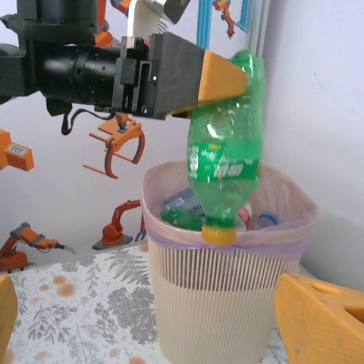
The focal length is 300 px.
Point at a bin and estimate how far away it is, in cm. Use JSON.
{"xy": [226, 303], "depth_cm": 42.4}
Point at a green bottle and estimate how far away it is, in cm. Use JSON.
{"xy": [224, 151], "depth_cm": 24.3}
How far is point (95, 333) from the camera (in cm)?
57.9
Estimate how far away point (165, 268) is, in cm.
42.6
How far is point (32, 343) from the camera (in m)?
0.562
